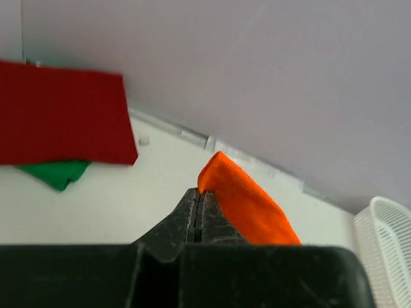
**Question:** In three-dimensional space, how far apart are the point at (272, 128) and the green t-shirt at (58, 172)?
A. 118 millimeters
B. 485 millimeters
C. 239 millimeters
D. 58 millimeters
**Answer:** B

**Question:** Which one's nearer, the point at (317, 211) or the point at (66, 184)?
A. the point at (317, 211)
B. the point at (66, 184)
**Answer:** B

**Question:** The point at (329, 65) and the point at (272, 128): which one is nearer to the camera?
A. the point at (272, 128)
B. the point at (329, 65)
**Answer:** B

**Question:** What's the length of the vector from the point at (339, 133) to the point at (372, 130)?
A. 72 millimeters
B. 153 millimeters
**Answer:** A

**Question:** What is the depth value of the green t-shirt at (58, 172)?
A. 254 millimeters
B. 512 millimeters
**Answer:** B

**Question:** From the camera, how far is the point at (339, 133)?
A. 707 millimeters
B. 1429 millimeters
**Answer:** A

**Question:** Give me the depth of the point at (372, 130).
A. 1316 millimeters
B. 684 millimeters
**Answer:** B

**Question:** If you stretched a string from the point at (329, 65) straight to the point at (317, 211), how long would it be?
A. 284 millimeters
B. 420 millimeters
**Answer:** B

